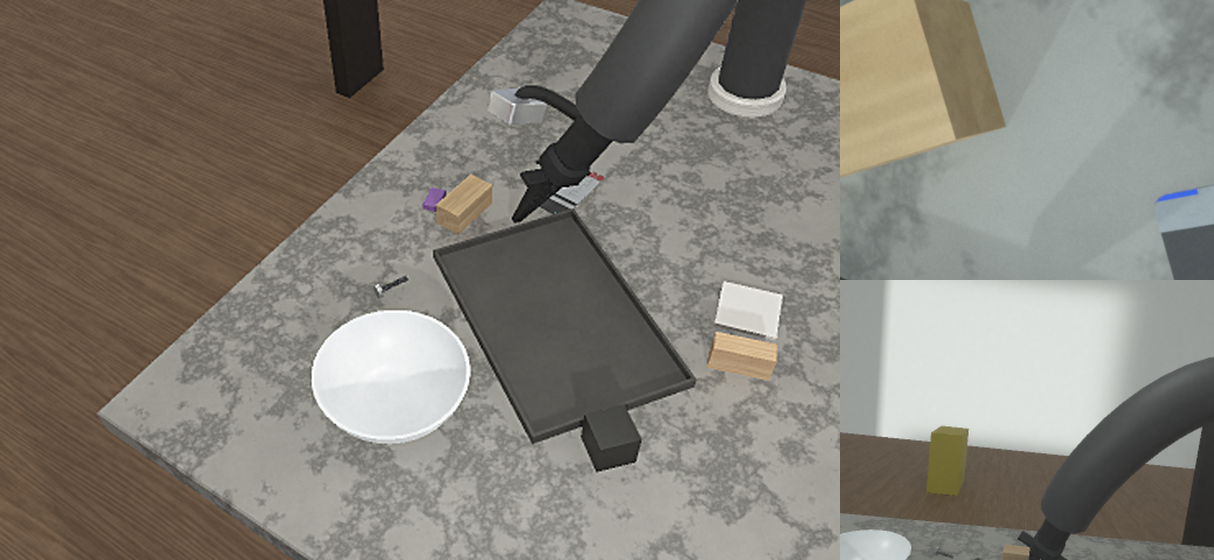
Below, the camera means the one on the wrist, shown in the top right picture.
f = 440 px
Operator: Does the block near (844,95) fall at a range of less than 3.3 cm from the camera?
Robot: No
Operator: Say how far the block near (844,95) is from the point at (894,192). Report lengths in centimetres.
Robot: 3.8 cm
Operator: Checking: how far is the point at (919,145) from my camera right now? Report lengths in centimetres.
Robot: 7.8 cm
Operator: Depth reading at the point at (960,202)? Report lengths in centimetres.
Robot: 10.8 cm
Operator: Which one's nearer, the point at (851,261) or the point at (1113,192)?
Robot: The point at (1113,192)
Operator: What's the distance from my viewpoint to the point at (1158,104)? Report lengths in centimetres.
Robot: 9.3 cm
Operator: How much distance lies between the point at (1158,104) and the point at (960,202), point to point? Report lengths in centimetres.
Robot: 5.1 cm
Operator: From the camera, how far is the point at (1009,22)? Report lengths in centimetres.
Robot: 9.9 cm
